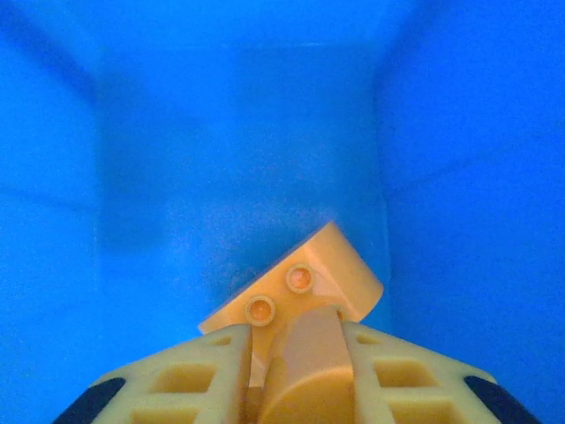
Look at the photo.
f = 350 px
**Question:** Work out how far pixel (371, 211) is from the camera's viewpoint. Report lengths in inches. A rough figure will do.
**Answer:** Its depth is about 6 inches.

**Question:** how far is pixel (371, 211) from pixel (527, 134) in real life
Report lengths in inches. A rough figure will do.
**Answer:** That's roughly 3 inches.

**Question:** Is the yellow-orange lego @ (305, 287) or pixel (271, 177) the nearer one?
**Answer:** Closer: the yellow-orange lego @ (305, 287)

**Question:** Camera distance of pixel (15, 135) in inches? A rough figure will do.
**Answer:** That's 4 inches.

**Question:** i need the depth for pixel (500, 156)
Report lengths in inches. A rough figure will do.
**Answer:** Close to 3 inches.

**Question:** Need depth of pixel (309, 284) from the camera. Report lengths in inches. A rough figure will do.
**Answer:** About 4 inches.

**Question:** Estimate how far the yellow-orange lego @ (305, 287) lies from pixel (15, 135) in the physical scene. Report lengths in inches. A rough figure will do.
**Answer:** Approximately 4 inches.

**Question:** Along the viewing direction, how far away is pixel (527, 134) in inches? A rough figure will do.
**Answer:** Depth: 3 inches.

